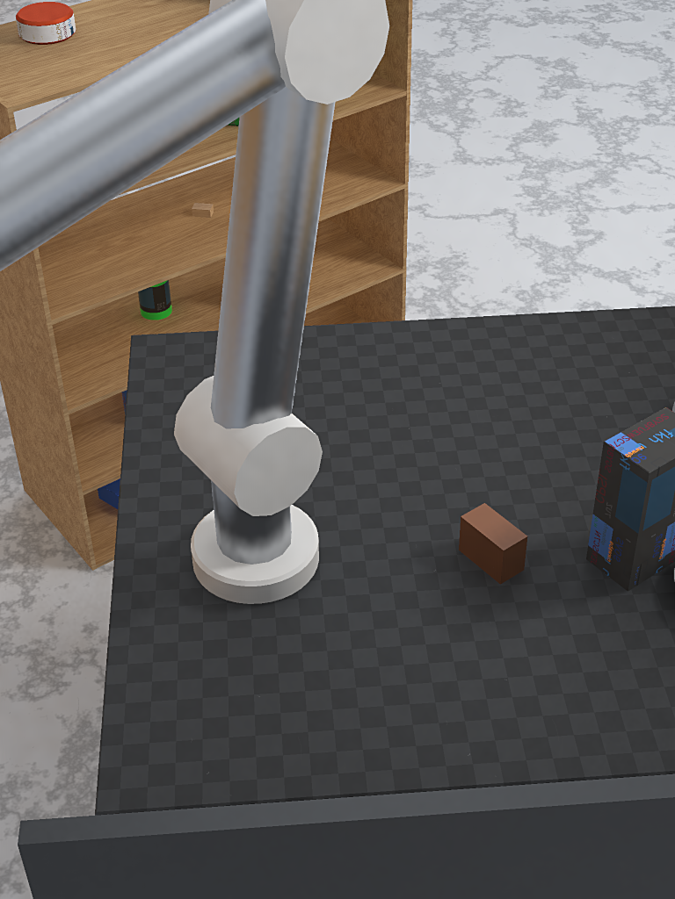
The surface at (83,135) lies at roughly 3.4 feet from the camera.
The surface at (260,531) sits 4.7 feet from the camera.
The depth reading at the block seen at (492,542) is 4.7 feet.
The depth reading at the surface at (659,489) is 4.5 feet.
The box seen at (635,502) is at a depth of 4.5 feet.
